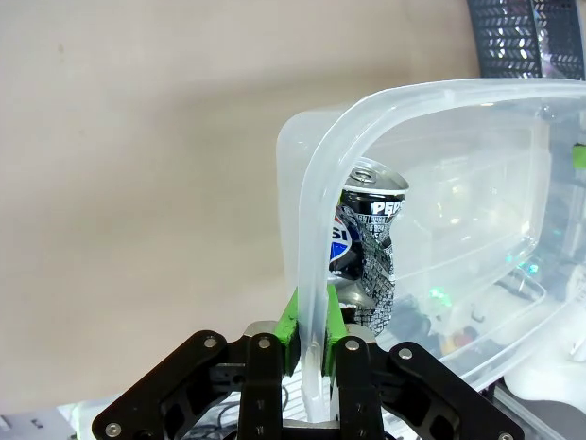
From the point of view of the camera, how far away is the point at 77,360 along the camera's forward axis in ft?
1.17

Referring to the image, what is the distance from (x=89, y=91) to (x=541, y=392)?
2.711ft

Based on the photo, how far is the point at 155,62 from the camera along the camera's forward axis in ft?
0.99

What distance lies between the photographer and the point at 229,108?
34.8cm

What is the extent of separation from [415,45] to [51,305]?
1.886ft

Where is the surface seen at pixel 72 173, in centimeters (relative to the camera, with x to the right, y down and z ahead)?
(-22.6, -4.8, 29.9)

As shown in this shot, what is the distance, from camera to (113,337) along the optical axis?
1.213ft

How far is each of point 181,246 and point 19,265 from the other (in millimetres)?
200

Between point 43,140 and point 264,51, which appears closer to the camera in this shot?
point 43,140

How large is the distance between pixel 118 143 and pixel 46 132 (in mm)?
81

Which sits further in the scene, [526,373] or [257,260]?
[526,373]

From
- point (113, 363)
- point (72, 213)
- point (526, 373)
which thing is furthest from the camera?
point (526, 373)

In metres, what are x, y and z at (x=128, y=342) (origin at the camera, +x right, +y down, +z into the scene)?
(-0.208, 0.153, 0.379)

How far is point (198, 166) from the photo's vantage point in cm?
35.3

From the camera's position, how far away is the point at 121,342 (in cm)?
37.6

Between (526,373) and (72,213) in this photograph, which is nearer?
(72,213)

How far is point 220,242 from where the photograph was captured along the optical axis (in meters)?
0.39

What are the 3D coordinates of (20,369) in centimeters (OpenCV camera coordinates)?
(-36.7, 20.0, 32.3)

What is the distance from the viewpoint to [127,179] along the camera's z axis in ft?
1.07

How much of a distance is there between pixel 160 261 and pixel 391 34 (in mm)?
405

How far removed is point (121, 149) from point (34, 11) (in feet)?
0.61

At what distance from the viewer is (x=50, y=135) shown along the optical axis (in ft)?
0.91

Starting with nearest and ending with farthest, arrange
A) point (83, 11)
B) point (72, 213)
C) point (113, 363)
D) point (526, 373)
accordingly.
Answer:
point (83, 11), point (72, 213), point (113, 363), point (526, 373)
